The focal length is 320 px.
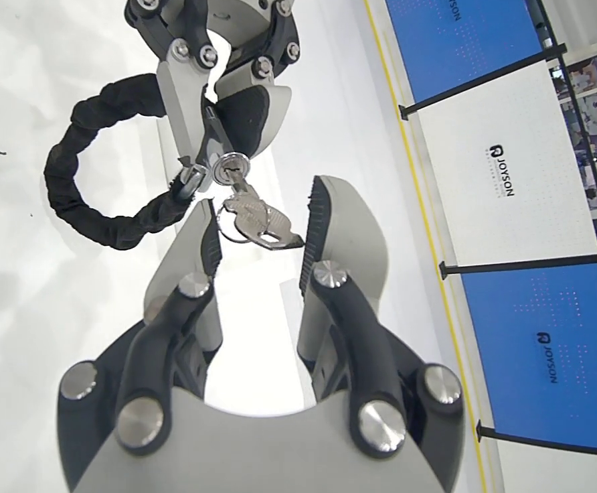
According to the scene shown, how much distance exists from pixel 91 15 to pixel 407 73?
2.917 meters

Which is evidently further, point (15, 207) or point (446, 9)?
point (446, 9)

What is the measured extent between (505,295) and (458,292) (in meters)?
0.365

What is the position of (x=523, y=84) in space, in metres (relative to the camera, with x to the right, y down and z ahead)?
(1.655, -1.175, 2.260)

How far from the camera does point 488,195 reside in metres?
2.588

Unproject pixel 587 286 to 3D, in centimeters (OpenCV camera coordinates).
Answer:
(204.2, 28.9, 234.6)

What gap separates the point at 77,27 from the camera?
0.382 meters

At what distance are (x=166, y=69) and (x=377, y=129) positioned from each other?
8.276ft

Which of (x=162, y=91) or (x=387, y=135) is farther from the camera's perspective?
(x=387, y=135)

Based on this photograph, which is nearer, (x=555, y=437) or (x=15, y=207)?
(x=15, y=207)

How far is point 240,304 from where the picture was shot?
562 mm

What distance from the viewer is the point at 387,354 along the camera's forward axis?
3.04 inches

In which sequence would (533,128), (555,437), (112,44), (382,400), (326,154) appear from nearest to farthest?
(382,400) → (112,44) → (326,154) → (533,128) → (555,437)

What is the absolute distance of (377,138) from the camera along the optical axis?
240.4 cm

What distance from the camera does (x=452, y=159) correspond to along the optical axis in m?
2.695

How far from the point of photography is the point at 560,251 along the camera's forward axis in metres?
2.392

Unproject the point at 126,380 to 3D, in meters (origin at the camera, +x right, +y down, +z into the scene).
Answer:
(-0.037, 0.028, 0.068)

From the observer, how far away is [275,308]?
0.618 metres

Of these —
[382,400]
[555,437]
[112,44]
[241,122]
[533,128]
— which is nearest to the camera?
[382,400]

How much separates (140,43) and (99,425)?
56.6cm

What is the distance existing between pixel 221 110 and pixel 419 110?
3.029 meters

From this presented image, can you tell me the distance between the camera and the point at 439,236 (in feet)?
9.572

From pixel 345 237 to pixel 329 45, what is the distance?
7.871 feet
